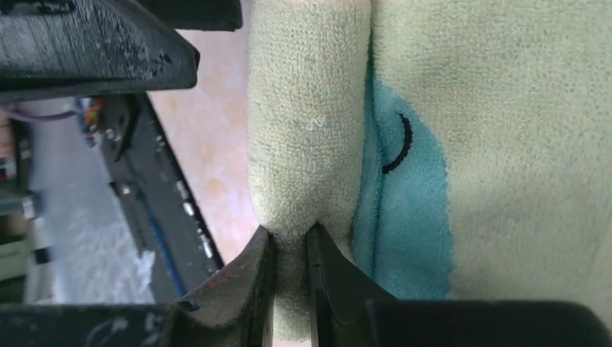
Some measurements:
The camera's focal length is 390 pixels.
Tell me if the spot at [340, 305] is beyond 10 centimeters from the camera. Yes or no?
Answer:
No.
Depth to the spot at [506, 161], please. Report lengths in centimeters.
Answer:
10.9 centimeters.
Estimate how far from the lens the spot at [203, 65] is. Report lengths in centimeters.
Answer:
24.0 centimeters.
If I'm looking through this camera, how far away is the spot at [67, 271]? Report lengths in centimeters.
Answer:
58.3 centimeters.
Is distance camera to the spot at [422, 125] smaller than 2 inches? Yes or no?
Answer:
No.
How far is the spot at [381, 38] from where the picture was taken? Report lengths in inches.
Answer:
4.7 inches.
